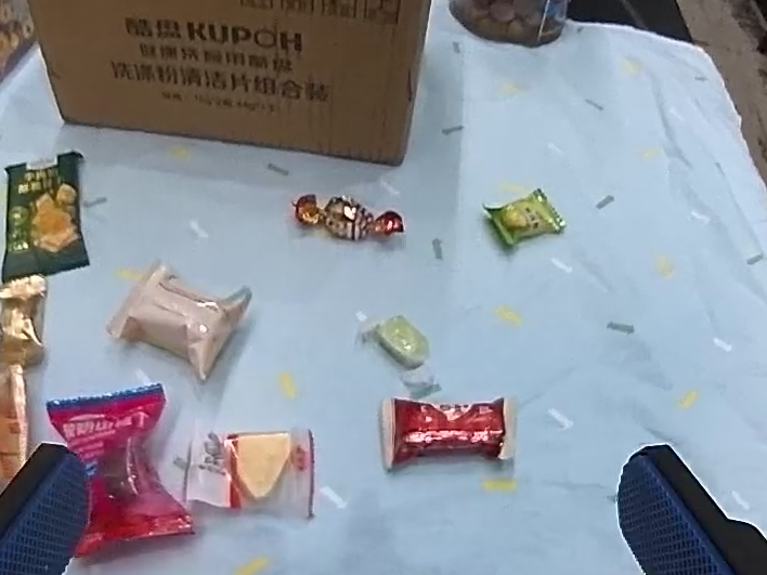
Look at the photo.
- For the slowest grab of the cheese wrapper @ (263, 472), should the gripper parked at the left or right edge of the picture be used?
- Right.
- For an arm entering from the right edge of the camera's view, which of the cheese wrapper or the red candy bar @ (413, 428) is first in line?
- The red candy bar.
